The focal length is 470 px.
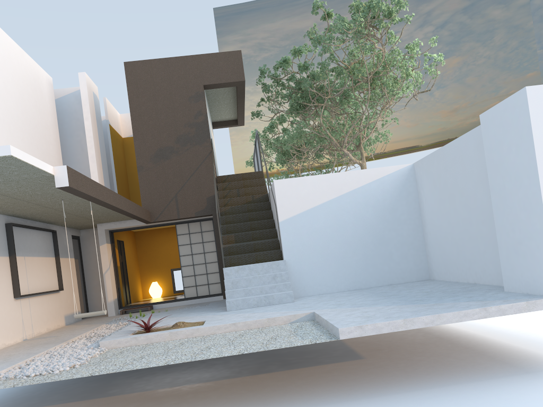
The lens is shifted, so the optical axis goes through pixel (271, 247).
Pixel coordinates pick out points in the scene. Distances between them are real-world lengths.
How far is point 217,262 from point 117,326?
11.5 ft

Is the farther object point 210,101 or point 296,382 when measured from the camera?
point 210,101

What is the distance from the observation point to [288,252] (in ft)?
28.8

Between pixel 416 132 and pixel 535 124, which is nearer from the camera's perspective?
pixel 535 124

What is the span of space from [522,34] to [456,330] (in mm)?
16622

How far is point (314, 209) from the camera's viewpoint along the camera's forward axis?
883 cm

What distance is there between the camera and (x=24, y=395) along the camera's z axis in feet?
22.9

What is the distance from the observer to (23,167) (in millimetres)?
5087

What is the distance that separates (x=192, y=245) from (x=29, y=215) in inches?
156

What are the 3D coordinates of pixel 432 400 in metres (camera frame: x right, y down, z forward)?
(1.54, 1.46, 4.46)

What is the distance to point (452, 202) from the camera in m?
7.59

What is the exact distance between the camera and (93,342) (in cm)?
685

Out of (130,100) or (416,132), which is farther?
(416,132)

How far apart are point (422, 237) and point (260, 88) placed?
16.6 meters

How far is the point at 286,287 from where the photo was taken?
820cm

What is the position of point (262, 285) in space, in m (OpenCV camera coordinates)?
(-0.16, 0.67, 8.37)

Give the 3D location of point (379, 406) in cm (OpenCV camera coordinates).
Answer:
(104, 153, 451)

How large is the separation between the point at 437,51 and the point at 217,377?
64.2 ft

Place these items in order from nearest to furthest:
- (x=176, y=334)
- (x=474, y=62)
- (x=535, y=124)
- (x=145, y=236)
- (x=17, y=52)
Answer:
(x=535, y=124) < (x=176, y=334) < (x=17, y=52) < (x=145, y=236) < (x=474, y=62)

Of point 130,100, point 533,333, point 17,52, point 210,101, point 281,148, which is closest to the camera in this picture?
point 533,333

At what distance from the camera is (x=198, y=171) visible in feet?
35.6

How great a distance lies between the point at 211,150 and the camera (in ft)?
35.6

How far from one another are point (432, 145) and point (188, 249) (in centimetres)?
1414
